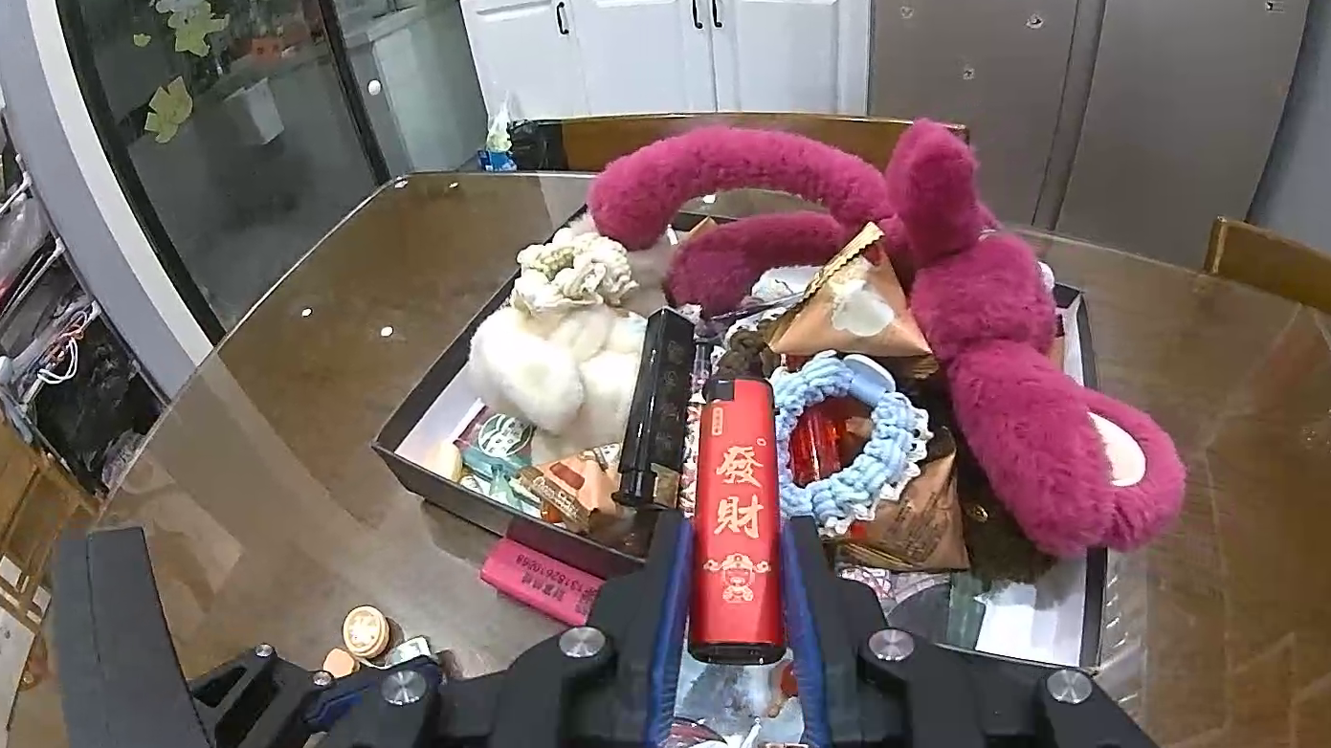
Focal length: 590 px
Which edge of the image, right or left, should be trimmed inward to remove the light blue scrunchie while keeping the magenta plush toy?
left
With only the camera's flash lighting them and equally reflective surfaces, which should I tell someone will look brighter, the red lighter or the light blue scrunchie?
the red lighter
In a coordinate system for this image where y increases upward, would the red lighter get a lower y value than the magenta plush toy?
yes
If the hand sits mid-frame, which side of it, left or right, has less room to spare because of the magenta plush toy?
right
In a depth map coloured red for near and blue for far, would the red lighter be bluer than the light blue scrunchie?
no
